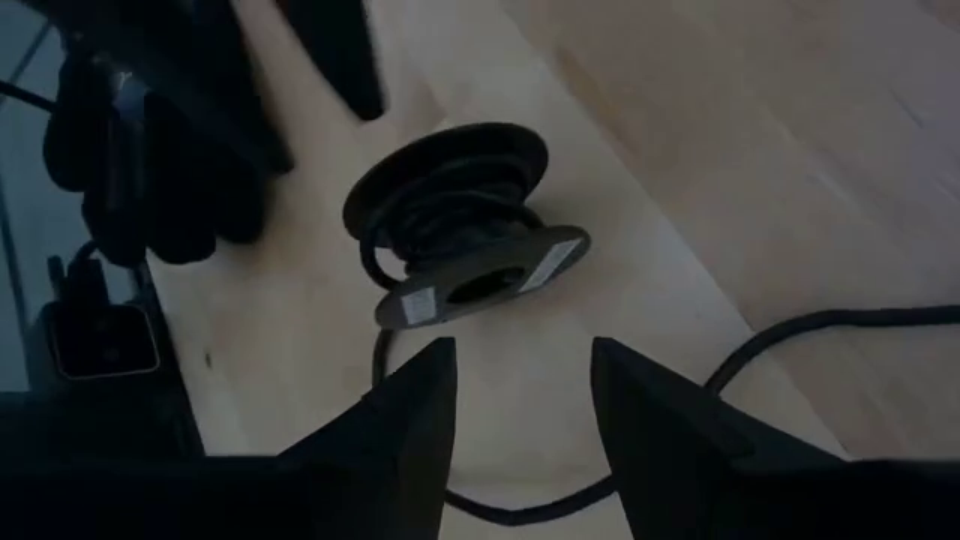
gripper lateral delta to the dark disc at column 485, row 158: left by 1.1 cm
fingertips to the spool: 4.5 cm
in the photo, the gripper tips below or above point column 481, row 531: above
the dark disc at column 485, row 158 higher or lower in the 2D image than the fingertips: higher
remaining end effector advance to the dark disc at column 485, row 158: 3.4 cm
